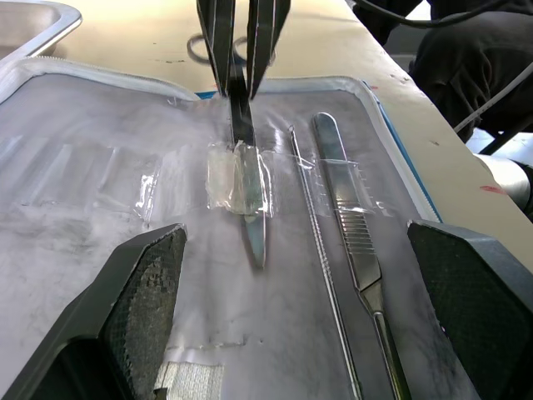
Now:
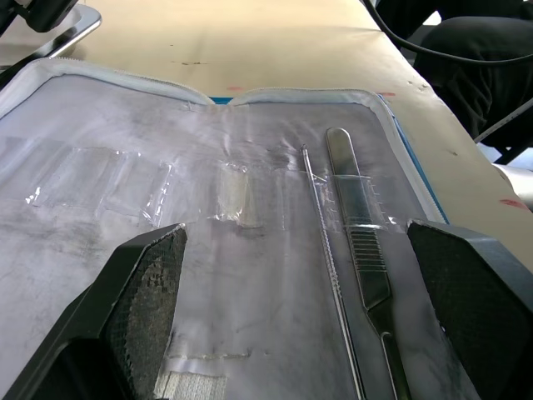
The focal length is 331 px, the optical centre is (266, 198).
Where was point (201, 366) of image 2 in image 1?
[198, 355]
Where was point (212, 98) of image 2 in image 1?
[198, 94]
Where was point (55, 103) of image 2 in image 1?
[37, 102]
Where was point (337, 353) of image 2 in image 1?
[331, 334]
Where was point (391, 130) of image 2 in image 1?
[375, 117]
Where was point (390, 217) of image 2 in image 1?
[377, 202]
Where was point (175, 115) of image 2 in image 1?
[161, 110]
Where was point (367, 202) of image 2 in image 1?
[355, 187]
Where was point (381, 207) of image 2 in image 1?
[369, 192]
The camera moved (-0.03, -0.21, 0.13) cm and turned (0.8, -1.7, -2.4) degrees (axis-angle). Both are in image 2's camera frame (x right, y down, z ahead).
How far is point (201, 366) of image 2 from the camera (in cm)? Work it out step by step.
Match in image 1: (198, 355)
Lens distortion: small
Corrected for the turn = (198, 355) rotated by (-0.8, 1.7, 2.4) degrees = (201, 357)
Disparity in y = 357 - 366 = -9 px, too small to triangulate
Depth ≈ 8.1 cm
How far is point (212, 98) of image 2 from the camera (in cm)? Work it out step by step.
Match in image 1: (198, 94)
Lens distortion: small
Corrected for the turn = (198, 94) rotated by (-0.8, 1.7, 2.4) degrees = (213, 97)
Disparity in x = 213 - 212 = 1 px, too small to triangulate
Depth ≈ 18.9 cm
